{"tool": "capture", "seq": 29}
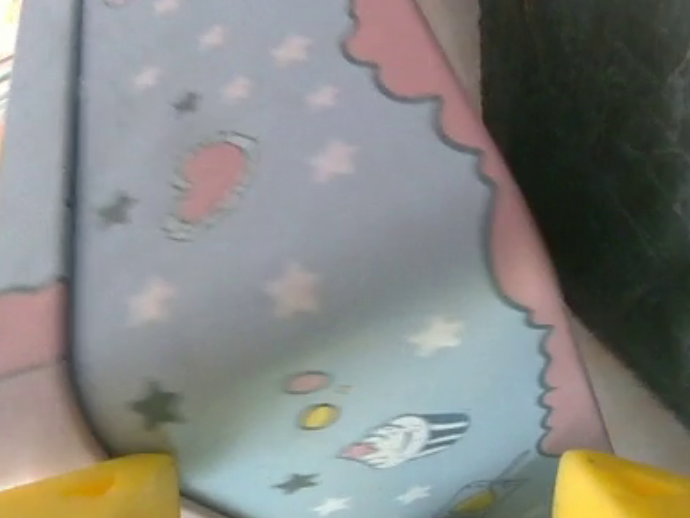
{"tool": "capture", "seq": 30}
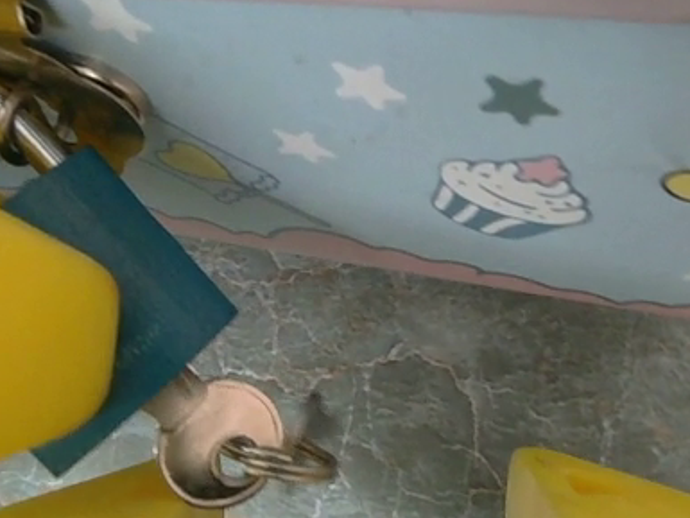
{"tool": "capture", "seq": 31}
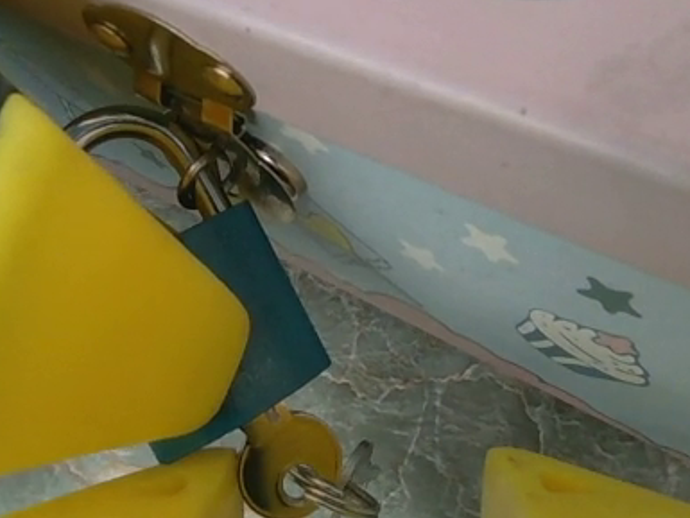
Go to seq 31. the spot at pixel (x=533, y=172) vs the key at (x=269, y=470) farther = the key at (x=269, y=470)
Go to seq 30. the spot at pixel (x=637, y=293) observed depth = 0.095 metres
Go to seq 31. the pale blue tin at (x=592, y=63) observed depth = 0.054 metres
